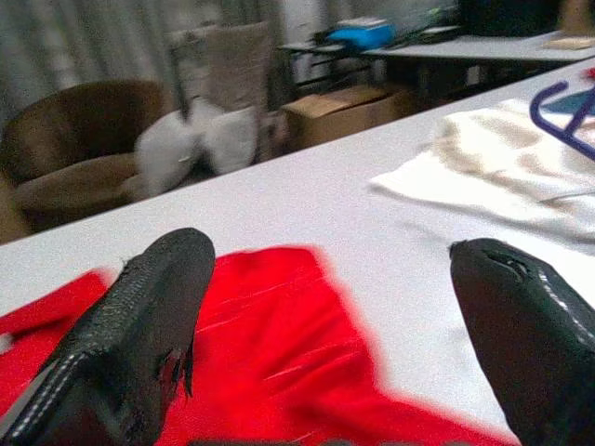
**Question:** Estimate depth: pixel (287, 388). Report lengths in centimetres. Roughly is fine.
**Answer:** 20 centimetres or so.

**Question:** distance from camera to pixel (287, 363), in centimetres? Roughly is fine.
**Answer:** It's 21 centimetres away.

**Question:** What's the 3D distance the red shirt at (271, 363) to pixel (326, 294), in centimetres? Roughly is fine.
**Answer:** That's roughly 8 centimetres.

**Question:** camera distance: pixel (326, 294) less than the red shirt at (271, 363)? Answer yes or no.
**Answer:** no

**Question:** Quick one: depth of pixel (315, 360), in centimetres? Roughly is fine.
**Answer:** 21 centimetres or so.

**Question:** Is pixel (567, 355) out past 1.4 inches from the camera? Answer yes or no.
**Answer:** yes

